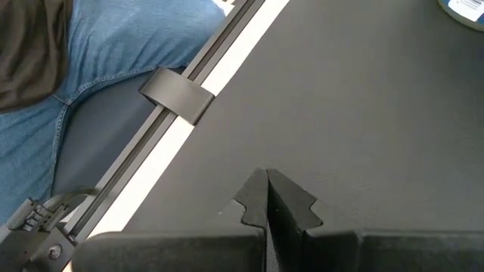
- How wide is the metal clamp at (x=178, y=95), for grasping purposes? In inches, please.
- 1.0 inches
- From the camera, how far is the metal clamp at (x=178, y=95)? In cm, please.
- 16.7 centimetres
